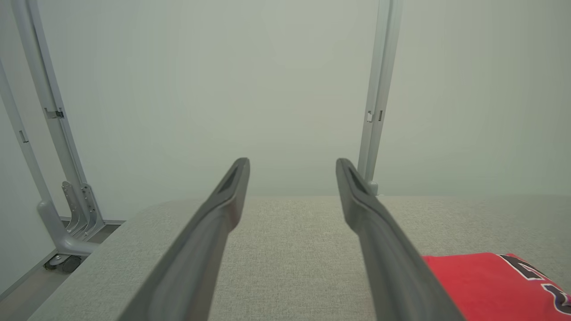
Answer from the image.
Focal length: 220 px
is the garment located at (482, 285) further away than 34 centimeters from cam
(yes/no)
No.
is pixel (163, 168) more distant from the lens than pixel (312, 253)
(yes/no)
Yes.
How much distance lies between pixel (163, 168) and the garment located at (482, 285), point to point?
The distance of pixel (163, 168) from the garment located at (482, 285) is about 83.0 centimeters.
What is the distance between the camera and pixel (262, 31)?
The camera depth at pixel (262, 31) is 60.7 centimeters.
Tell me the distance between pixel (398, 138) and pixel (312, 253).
Taking depth into account, pixel (398, 138) and pixel (312, 253) are 57.2 centimeters apart.
